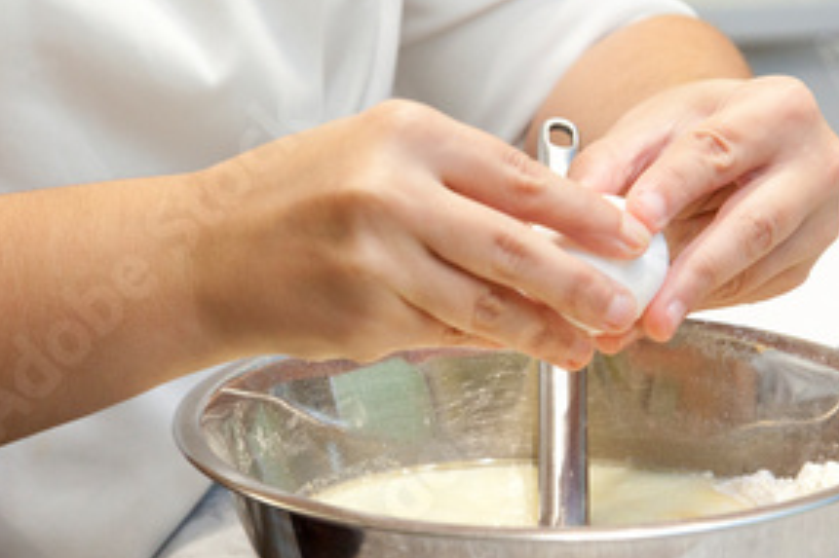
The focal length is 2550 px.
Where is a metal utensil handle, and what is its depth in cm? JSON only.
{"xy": [562, 390], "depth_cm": 101.1}
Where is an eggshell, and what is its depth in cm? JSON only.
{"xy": [635, 267], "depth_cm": 94.4}
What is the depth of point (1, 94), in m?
1.099
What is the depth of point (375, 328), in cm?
91.7
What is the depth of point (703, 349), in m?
1.070
